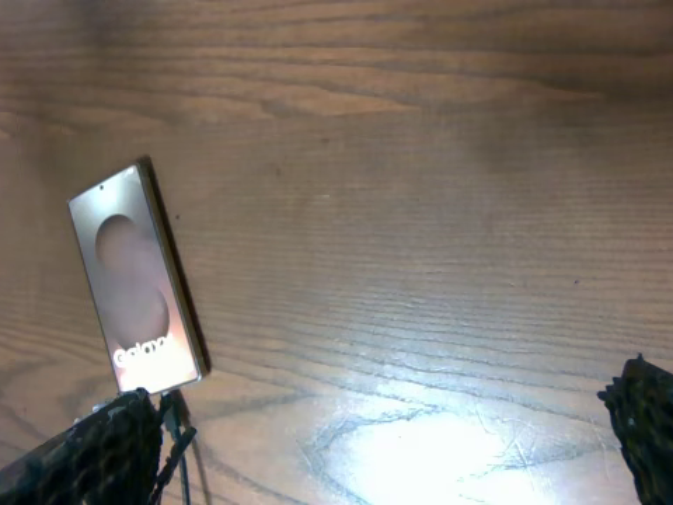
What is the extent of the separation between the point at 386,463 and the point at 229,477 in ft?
0.378

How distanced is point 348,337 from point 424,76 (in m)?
0.166

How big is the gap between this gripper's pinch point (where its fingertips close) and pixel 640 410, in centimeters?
5.2

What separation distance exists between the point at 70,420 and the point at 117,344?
85 millimetres

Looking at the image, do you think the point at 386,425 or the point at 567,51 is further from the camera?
the point at 386,425

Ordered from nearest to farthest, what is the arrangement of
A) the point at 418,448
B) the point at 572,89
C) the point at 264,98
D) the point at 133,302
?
the point at 572,89 < the point at 418,448 < the point at 264,98 < the point at 133,302

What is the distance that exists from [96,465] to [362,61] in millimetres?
264

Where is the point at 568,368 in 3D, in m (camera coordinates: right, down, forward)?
(0.127, 0.063, 0.240)

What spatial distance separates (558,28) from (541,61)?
0.063ft

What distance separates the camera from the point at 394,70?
27.6cm

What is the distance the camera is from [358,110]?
28.5 centimetres

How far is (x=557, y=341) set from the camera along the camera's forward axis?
24.2 centimetres

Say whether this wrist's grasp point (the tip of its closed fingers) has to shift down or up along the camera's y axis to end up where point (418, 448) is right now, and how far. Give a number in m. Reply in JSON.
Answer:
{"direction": "down", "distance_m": 0.083}

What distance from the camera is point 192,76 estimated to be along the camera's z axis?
0.330 meters

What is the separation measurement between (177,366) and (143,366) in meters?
0.030

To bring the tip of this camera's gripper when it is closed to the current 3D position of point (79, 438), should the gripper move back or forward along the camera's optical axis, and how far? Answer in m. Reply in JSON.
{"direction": "back", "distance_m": 0.018}

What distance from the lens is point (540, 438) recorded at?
245 mm

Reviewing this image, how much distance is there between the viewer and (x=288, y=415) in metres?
0.303

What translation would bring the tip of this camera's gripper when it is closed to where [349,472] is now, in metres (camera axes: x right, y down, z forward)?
(0.002, 0.104, 0.193)

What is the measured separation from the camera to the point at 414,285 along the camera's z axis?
10.69 inches

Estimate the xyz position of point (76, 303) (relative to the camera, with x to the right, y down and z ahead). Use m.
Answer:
(-0.202, 0.040, 0.370)

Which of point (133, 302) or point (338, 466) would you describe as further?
point (133, 302)

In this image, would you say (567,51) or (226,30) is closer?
(567,51)

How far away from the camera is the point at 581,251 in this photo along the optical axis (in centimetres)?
23.8

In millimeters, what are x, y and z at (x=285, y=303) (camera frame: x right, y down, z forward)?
(-33, 33, 303)

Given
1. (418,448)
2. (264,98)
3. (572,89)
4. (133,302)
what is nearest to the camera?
(572,89)

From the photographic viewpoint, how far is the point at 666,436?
0.075m
